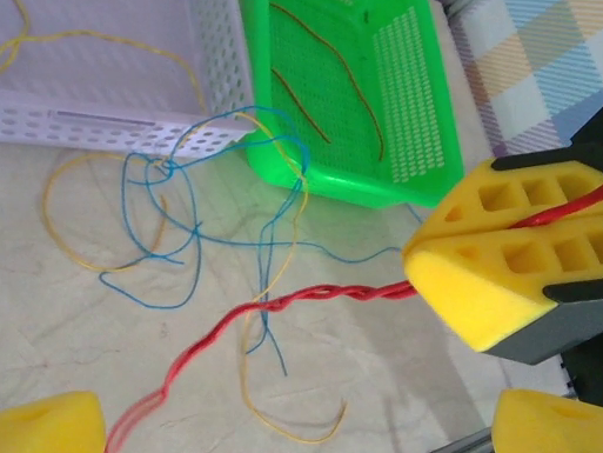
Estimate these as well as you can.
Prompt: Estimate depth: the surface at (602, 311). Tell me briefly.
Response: Estimated at 12.3 cm.

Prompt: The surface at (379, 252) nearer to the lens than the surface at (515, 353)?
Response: Nope.

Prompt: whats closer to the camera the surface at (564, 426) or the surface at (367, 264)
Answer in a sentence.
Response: Pretty sure it's the surface at (564, 426).

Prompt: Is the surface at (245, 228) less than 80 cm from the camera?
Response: Yep.

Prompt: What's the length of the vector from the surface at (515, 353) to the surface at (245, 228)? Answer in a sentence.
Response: I get 33.4 cm.

